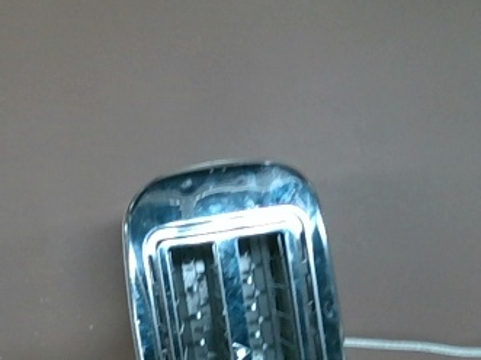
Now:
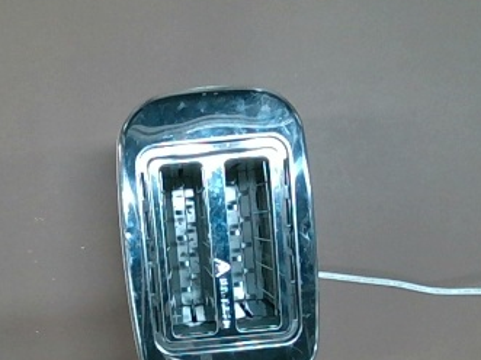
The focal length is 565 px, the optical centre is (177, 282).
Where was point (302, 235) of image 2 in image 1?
[326, 314]
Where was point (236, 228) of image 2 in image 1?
[251, 301]
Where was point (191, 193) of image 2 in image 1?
[202, 268]
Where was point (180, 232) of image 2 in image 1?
[193, 308]
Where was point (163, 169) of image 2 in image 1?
[172, 249]
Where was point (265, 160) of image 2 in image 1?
[280, 234]
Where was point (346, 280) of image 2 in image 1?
[371, 347]
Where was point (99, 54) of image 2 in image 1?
[100, 128]
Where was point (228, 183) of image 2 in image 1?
[241, 257]
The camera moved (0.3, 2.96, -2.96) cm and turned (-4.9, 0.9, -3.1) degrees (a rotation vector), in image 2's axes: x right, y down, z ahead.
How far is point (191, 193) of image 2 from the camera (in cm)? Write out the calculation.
In image 1: (202, 268)
Lens distortion: small
Without the rotation = (202, 268) rotated by (4.9, -0.9, 3.1) degrees = (195, 221)
Shift in y = 221 - 193 = 28 px
Pixels from centre = 221 - 282 = -61 px
Depth = (focal length * move down - pixels from centre * move ahead) / shift = (565 * 2.96 - (-61) * (-2.96)) / 28 = (1672.4 - 180.56) / 28 = 1491.84 / 28 = 53.3 cm
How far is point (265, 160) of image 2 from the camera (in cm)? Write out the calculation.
In image 1: (280, 234)
Lens distortion: small
Without the rotation = (280, 234) rotated by (4.9, -0.9, 3.1) degrees = (276, 191)
Shift in y = 191 - 160 = 31 px
Pixels from centre = 191 - 282 = -91 px
Depth = (focal length * move down - pixels from centre * move ahead) / shift = (565 * 2.96 - (-91) * (-2.96)) / 31 = (1672.4 - 269.36) / 31 = 1403.04 / 31 = 45.3 cm
